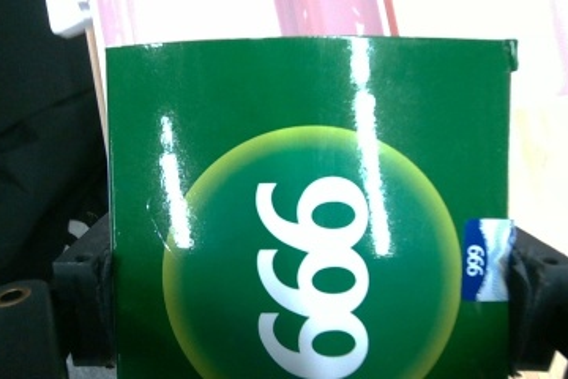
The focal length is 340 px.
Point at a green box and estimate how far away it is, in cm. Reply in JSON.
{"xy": [308, 150], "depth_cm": 6.4}
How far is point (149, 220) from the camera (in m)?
0.066
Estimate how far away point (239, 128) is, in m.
0.063
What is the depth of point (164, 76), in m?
0.064
